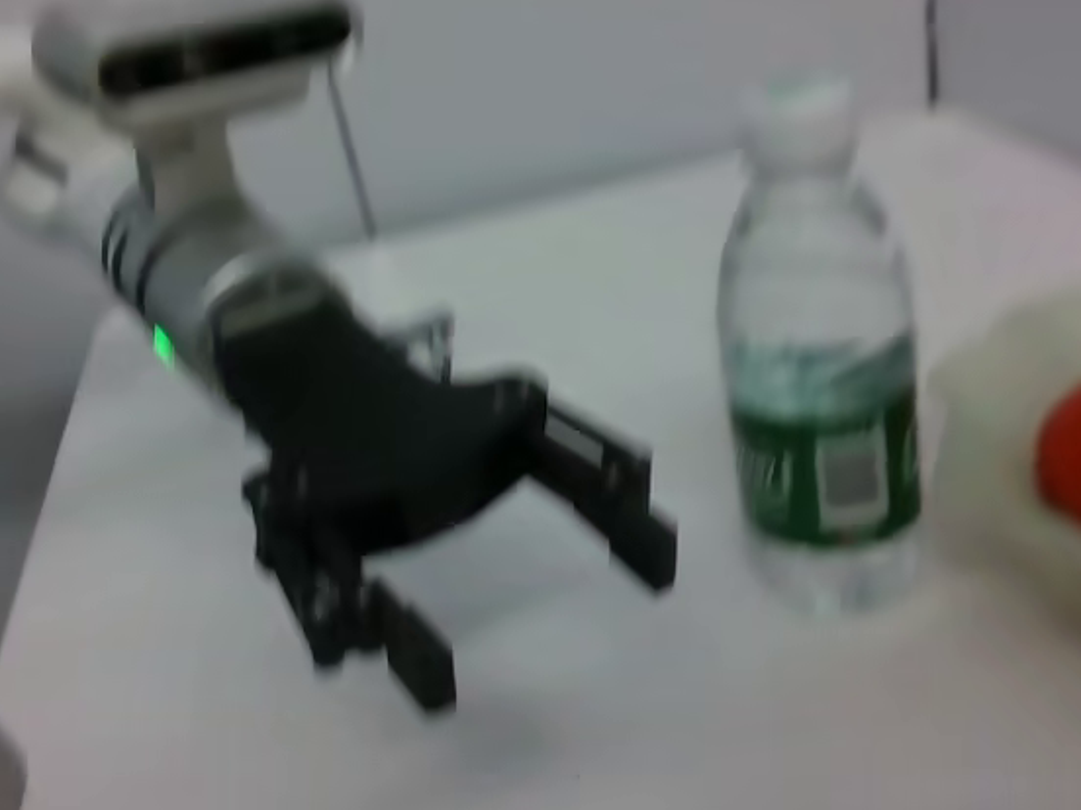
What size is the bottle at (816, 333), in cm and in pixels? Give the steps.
Actual size ≈ 17.6 cm
Edge pixels: (791, 83), (844, 610)
Size in the image = √((844 - 791)² + (610 - 83)²) = 530 px
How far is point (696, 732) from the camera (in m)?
0.367
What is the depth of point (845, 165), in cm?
34.6
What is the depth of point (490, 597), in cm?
44.6
